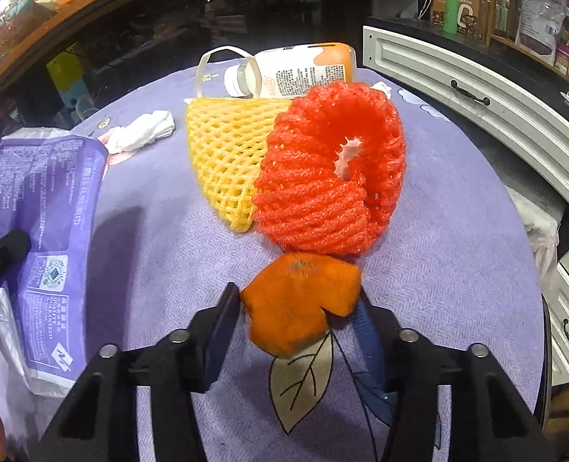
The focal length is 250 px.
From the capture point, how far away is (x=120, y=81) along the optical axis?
1014 mm

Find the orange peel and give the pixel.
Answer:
(301, 303)

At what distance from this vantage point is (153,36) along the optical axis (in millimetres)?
1171

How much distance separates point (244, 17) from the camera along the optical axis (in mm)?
1204

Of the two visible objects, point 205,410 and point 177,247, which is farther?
point 177,247

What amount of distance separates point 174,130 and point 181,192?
4.59 inches

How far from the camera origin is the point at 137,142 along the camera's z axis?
228 mm

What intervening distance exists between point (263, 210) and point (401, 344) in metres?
0.080

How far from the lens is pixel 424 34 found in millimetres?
415

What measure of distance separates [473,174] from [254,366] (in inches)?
8.06

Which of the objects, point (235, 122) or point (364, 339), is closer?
point (364, 339)

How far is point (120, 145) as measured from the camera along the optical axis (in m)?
0.238

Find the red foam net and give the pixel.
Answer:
(330,179)

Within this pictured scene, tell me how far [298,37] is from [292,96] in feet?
4.288

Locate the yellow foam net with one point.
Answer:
[223,159]

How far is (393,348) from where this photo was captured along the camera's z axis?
0.071 meters

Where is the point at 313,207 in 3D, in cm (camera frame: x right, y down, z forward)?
(1.2, -0.9, 10.0)

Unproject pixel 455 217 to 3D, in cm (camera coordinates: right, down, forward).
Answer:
(11.2, -0.8, 13.9)

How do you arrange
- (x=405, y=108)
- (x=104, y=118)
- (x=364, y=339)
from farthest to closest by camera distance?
(x=104, y=118) > (x=405, y=108) > (x=364, y=339)

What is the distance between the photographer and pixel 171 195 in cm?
18.7
